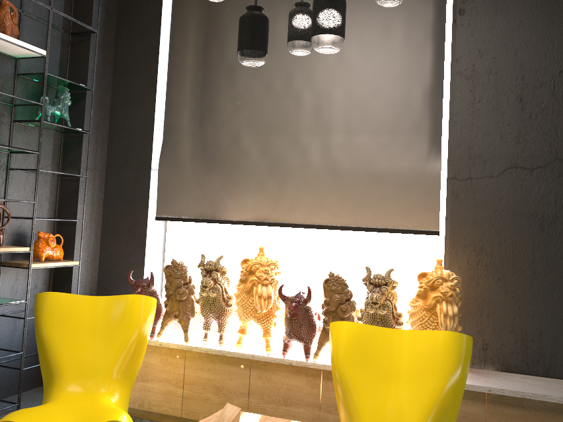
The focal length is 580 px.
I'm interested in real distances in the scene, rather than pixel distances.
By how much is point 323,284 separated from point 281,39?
1937 millimetres

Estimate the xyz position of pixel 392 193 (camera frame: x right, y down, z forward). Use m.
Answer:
(0.75, -0.12, 3.95)

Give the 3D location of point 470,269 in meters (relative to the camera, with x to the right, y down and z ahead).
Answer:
(1.15, 0.35, 3.54)

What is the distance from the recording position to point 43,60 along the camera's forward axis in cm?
436

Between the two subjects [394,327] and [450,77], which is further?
[450,77]

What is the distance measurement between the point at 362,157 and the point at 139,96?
1935 millimetres

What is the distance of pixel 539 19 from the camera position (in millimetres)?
3448

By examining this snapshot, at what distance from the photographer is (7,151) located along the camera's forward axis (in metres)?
4.07

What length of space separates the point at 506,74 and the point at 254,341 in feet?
7.70

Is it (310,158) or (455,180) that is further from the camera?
(310,158)

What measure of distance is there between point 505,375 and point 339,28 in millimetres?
2314

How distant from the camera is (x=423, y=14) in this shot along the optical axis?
392 cm

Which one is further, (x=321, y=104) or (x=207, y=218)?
(x=207, y=218)

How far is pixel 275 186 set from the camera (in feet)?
14.0

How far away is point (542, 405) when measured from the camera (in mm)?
3019

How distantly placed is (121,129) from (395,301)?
8.82 feet

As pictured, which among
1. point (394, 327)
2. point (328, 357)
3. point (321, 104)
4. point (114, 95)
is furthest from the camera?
point (114, 95)

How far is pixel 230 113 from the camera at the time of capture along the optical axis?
4.40 m

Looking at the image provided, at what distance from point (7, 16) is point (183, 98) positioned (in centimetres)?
135

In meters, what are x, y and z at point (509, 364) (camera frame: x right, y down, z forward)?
(1.34, 0.90, 3.45)

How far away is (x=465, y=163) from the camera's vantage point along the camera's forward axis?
358 cm

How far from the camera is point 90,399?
3.03m

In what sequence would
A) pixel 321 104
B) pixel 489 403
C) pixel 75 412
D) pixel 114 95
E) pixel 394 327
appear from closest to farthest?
pixel 75 412 < pixel 489 403 < pixel 394 327 < pixel 321 104 < pixel 114 95
